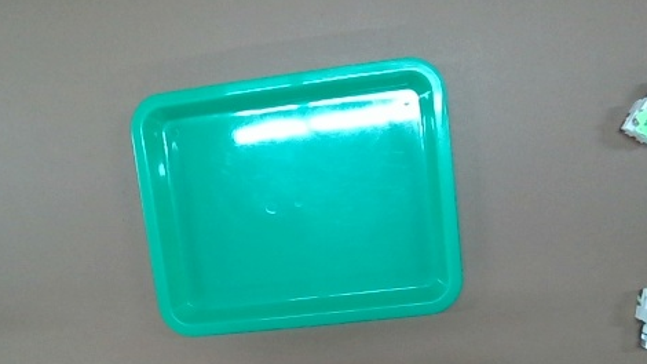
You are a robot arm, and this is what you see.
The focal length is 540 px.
The depth of the green tray is 58.7 centimetres.
The real-world width of the green tray is close to 33.3 centimetres.
